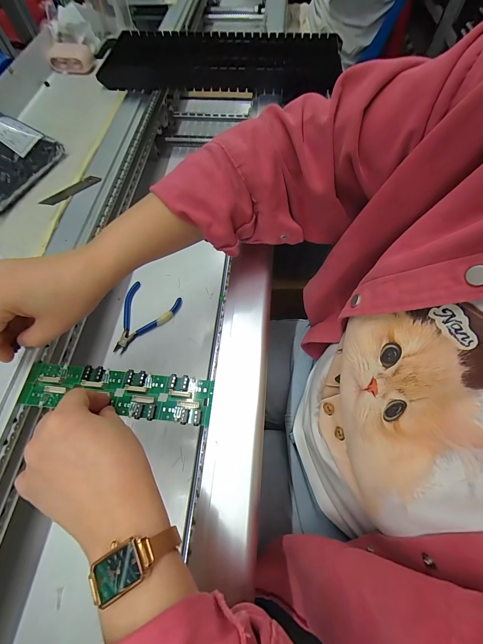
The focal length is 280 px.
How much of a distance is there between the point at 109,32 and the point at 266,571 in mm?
935

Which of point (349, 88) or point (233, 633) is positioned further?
point (349, 88)

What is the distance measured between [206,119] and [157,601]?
73.5 cm

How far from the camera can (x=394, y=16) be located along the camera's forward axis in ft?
3.281

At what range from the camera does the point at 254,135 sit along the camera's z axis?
239mm

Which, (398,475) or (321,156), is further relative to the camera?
(321,156)

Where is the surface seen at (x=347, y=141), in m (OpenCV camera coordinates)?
(0.083, -0.140, 0.222)

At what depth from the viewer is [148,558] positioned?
0.143 meters

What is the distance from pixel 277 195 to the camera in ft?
0.851

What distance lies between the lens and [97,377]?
280 millimetres

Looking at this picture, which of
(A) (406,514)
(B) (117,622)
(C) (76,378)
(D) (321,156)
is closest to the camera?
(B) (117,622)

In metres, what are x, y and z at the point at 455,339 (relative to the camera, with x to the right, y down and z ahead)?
(0.141, 0.011, 0.188)

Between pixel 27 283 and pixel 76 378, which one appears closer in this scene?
pixel 27 283

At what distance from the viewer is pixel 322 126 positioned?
0.230 meters

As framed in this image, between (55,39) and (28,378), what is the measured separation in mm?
604

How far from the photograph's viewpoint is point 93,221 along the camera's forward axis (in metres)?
0.372

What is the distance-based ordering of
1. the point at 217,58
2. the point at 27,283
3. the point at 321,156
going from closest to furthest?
1. the point at 27,283
2. the point at 321,156
3. the point at 217,58

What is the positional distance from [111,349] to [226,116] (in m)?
0.535

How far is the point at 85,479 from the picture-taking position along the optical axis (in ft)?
0.542

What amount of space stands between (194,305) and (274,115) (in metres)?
0.263

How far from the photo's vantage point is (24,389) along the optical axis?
27.7 centimetres

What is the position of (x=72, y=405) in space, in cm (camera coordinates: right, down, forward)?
(-11.6, 5.8, 19.5)

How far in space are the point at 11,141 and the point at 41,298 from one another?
0.972ft
